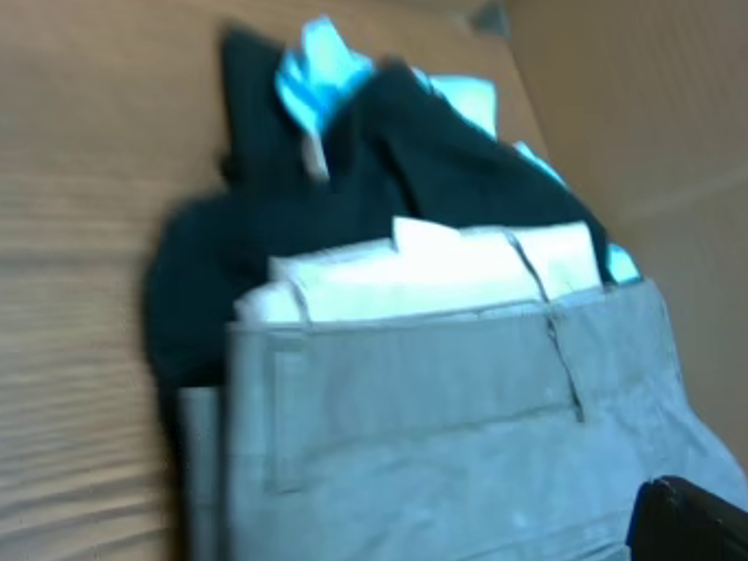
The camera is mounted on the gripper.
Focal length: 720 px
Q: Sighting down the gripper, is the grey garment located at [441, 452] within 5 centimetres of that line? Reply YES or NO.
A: NO
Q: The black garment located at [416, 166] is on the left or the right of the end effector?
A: right
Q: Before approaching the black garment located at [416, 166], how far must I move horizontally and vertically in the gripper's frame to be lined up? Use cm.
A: right 5.7 centimetres, then down 3.3 centimetres
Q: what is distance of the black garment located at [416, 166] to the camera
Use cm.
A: 34.2 centimetres
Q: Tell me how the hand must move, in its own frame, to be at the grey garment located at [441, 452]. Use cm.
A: right 5.1 centimetres, then down 9.7 centimetres, then forward 12.8 centimetres
